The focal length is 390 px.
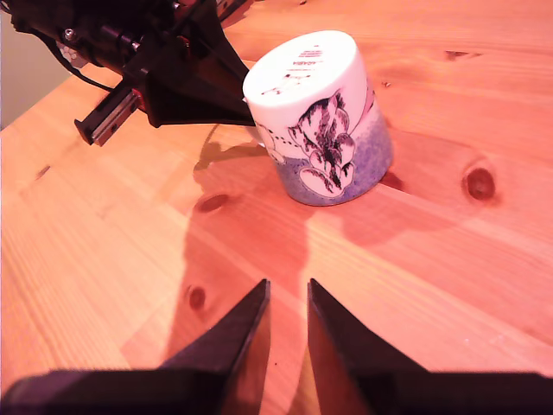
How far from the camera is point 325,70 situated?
214 mm

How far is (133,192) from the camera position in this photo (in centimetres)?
37.1

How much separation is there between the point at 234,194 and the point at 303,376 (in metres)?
0.155

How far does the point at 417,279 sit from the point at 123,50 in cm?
23.2

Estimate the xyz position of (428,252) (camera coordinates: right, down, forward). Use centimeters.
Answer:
(8.1, 2.5, 21.8)

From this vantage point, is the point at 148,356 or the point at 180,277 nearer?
the point at 148,356

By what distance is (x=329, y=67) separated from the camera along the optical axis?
0.706 feet

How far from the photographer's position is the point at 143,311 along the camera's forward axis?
0.270m

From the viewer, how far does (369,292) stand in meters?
0.215

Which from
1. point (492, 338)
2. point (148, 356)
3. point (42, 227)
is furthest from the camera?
point (42, 227)

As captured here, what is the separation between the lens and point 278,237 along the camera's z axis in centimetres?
26.6

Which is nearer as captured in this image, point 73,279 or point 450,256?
point 450,256

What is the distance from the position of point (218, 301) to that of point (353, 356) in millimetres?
179

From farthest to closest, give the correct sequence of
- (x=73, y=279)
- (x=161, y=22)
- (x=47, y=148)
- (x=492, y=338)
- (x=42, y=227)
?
1. (x=47, y=148)
2. (x=42, y=227)
3. (x=73, y=279)
4. (x=161, y=22)
5. (x=492, y=338)

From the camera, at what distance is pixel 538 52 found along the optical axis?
0.285m

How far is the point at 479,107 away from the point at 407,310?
159mm

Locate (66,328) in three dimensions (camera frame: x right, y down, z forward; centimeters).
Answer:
(-15.7, 8.9, 28.9)

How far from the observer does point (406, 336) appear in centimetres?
19.3

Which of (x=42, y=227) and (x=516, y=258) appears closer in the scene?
(x=516, y=258)

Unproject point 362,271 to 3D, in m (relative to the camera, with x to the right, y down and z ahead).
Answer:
(0.046, 0.037, 0.225)

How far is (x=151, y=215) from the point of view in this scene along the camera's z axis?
1.102ft

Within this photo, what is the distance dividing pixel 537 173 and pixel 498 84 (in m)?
0.089

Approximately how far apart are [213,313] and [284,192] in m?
0.100
